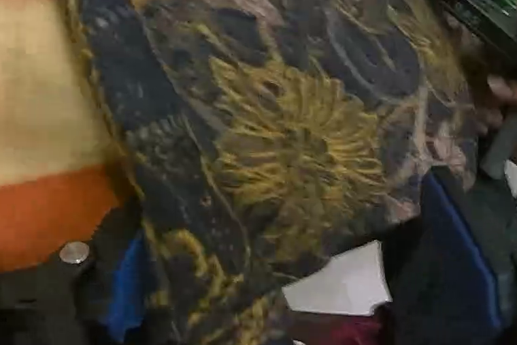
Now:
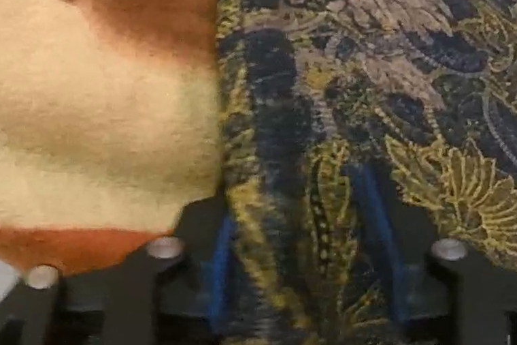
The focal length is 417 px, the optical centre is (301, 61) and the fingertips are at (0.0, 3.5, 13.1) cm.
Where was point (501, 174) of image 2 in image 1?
[347, 96]
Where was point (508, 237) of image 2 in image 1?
[359, 164]
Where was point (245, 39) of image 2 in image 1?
out of view
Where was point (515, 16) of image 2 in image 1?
out of view
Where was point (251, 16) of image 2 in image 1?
out of view
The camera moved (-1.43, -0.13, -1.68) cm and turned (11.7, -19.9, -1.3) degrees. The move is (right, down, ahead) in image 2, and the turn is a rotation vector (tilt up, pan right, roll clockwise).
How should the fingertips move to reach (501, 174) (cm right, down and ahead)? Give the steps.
Match in image 1: (347, 96)
Lens distortion: too large to triangulate
Depth by eye ≈ 18.0 cm
Right of the camera ≈ 9.6 cm
Down from the camera ≈ 5.5 cm
Offset = (right, down, depth) − fingertips = (9.6, 5.5, 18.0) − (0.0, 3.5, 13.1) = (9.6, 2.0, 4.9) cm
Between the fingers? no
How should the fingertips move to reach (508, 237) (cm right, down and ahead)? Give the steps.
Match in image 1: (359, 164)
Lens distortion: too large to triangulate
Depth by eye ≈ 16.7 cm
Right of the camera ≈ 9.8 cm
Down from the camera ≈ 8.3 cm
Offset = (right, down, depth) − fingertips = (9.8, 8.3, 16.7) − (0.0, 3.5, 13.1) = (9.8, 4.8, 3.6) cm
Between the fingers? no
